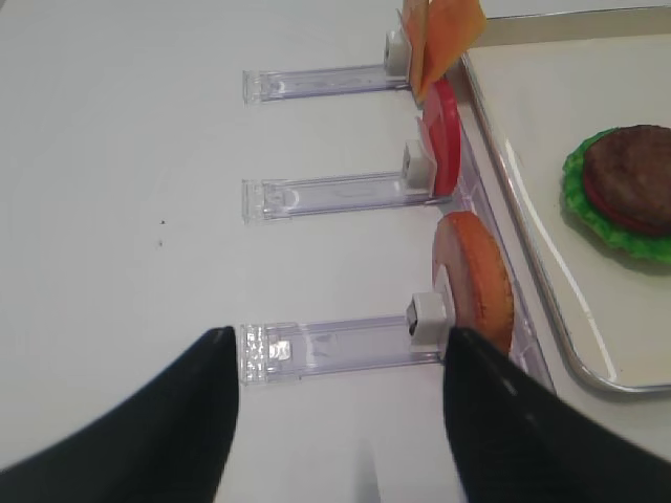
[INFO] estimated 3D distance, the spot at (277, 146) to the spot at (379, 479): 26.9 cm.
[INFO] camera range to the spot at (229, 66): 50.5 cm.
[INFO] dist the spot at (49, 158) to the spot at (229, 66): 18.2 cm.
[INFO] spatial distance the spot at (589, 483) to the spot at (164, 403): 6.2 cm.
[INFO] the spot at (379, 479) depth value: 28.6 cm.
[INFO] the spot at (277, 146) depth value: 43.9 cm.
